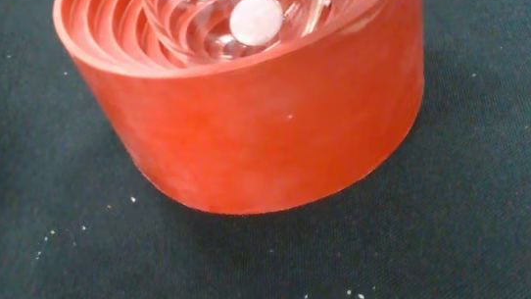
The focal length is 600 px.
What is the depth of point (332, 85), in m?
0.131
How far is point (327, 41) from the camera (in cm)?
12.2
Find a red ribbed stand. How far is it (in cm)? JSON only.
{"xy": [273, 129], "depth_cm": 13.5}
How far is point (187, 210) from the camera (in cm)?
16.4
